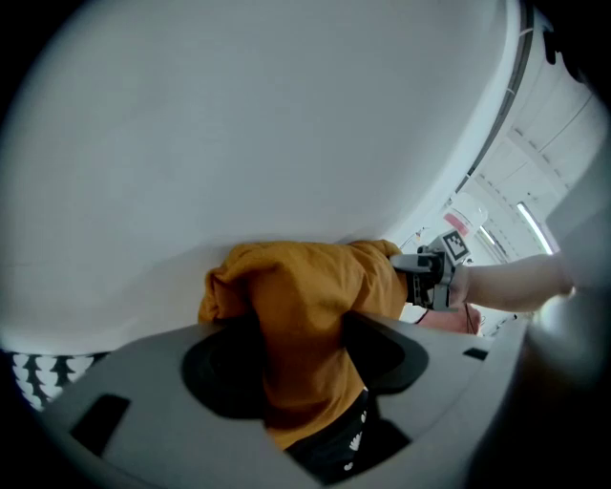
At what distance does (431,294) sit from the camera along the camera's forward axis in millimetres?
211

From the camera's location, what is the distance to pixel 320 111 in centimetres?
5.0

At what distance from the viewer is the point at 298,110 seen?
4.6cm

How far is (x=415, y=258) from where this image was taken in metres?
0.22

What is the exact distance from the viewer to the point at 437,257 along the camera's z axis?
202 millimetres

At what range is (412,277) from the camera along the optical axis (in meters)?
0.25

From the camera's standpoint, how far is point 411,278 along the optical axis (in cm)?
24.8

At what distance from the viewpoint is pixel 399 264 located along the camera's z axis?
22.0cm
